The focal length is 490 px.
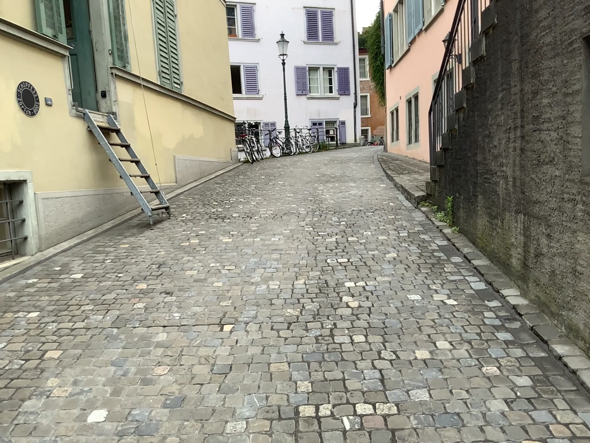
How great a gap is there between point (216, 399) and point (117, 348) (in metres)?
0.88

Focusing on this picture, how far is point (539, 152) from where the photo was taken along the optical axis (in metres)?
3.12

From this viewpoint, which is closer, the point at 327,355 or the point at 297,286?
the point at 327,355

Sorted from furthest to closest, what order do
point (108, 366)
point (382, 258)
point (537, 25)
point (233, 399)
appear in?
point (382, 258) > point (537, 25) > point (108, 366) > point (233, 399)

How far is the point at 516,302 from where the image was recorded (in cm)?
344

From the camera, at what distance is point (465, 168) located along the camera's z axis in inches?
186

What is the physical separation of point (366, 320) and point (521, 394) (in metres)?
1.07

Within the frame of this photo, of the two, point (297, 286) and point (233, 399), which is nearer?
point (233, 399)

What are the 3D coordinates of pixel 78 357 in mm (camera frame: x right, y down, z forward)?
(-1241, 796, 2875)

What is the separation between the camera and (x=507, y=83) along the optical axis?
361 cm

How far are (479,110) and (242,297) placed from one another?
8.45ft

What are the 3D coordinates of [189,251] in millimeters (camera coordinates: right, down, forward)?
(-1016, 299, 4930)

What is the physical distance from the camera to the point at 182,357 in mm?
2842

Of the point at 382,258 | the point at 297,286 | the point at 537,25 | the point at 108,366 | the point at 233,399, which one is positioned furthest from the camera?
the point at 382,258

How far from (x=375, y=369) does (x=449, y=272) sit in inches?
67.6

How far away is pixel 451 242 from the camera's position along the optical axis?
4.89 metres

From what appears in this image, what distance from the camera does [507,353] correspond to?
9.19ft

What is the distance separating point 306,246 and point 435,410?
274cm

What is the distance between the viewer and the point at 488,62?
156 inches

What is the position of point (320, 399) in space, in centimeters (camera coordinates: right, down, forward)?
(15, 87, 241)

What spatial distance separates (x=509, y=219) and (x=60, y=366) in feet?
10.4

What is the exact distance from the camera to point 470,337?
300cm

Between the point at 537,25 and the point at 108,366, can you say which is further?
the point at 537,25
